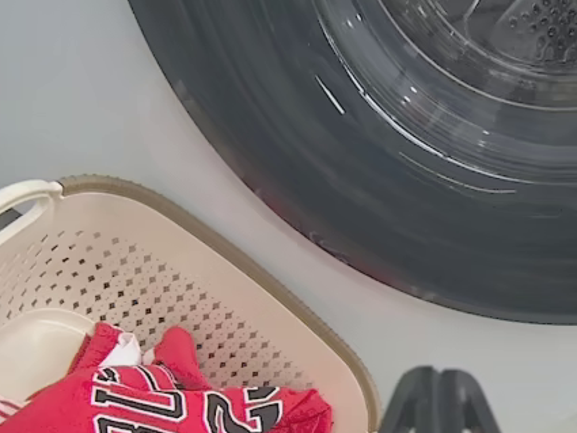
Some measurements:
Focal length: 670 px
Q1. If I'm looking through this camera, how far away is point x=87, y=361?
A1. about 50.5 centimetres

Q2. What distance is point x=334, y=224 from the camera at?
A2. about 45.1 centimetres

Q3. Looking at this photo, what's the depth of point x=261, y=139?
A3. about 44.4 centimetres

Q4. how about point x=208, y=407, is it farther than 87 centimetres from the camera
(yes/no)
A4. no

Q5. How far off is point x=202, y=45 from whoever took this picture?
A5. about 42.9 centimetres

